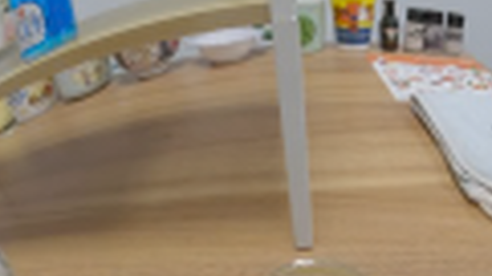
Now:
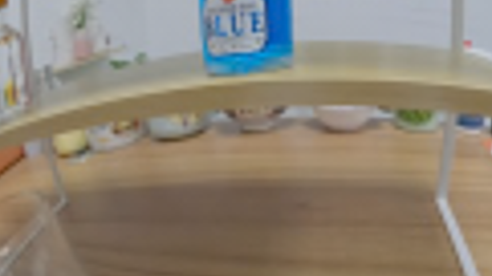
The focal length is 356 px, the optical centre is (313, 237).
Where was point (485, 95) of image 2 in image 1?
[172, 21]
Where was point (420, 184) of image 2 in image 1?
[281, 102]
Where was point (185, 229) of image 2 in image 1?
[73, 174]
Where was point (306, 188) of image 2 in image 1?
[175, 121]
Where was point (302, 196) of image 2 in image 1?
[170, 128]
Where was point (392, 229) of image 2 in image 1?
[238, 145]
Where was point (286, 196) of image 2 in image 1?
[156, 131]
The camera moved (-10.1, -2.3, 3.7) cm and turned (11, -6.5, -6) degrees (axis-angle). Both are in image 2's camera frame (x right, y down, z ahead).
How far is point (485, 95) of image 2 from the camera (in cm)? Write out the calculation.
Same point in image 1: (172, 21)
Lens distortion: too large to triangulate
Depth ≈ 11.1 cm
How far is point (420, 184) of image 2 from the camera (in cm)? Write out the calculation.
Same point in image 1: (281, 102)
Lens distortion: too large to triangulate
Depth ≈ 39.1 cm
